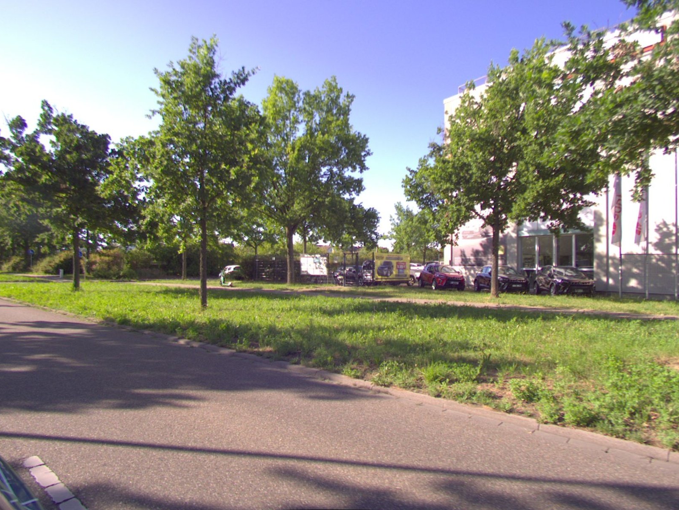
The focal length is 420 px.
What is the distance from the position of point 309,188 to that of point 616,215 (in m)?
14.0

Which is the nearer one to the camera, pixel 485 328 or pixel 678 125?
pixel 678 125

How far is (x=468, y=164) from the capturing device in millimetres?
15200

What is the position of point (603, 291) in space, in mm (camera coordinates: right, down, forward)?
(13732, 1851, 22302)

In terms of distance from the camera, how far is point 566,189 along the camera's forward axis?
15653 millimetres

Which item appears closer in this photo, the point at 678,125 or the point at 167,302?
the point at 678,125

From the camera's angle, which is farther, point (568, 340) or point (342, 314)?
point (342, 314)

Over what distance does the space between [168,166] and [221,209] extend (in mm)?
3612

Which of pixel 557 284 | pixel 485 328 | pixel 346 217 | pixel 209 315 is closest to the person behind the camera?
pixel 485 328

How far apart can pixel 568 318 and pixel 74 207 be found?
19.9 metres

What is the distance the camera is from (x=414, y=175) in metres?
21.6

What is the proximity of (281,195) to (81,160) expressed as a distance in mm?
10036

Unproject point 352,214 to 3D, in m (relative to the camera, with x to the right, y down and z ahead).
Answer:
(0.77, -2.26, 24.52)

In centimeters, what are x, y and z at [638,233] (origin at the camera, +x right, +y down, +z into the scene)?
(1474, -102, 2123)

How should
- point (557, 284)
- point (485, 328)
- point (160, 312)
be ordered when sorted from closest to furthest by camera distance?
1. point (485, 328)
2. point (160, 312)
3. point (557, 284)

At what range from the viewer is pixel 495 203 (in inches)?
804

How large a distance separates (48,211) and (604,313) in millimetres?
24590

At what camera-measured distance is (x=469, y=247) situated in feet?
95.6

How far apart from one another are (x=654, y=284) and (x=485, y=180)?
11.6m

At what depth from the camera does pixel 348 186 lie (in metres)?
23.1

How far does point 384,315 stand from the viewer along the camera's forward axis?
12196 mm

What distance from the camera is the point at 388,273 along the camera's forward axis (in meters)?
27.2

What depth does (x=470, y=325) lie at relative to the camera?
10.1 m
